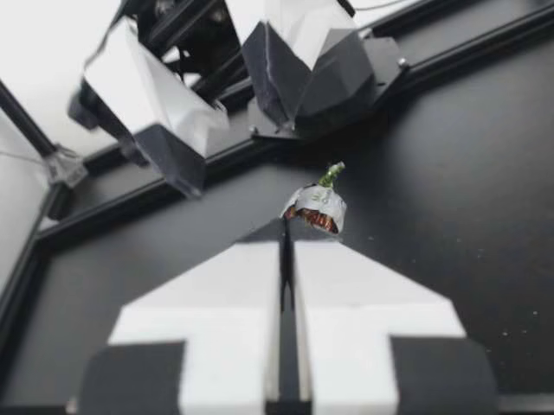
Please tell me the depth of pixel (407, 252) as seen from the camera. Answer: Roughly 43.8 cm
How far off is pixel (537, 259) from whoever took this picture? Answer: Roughly 38.0 cm
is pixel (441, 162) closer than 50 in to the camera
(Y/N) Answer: Y
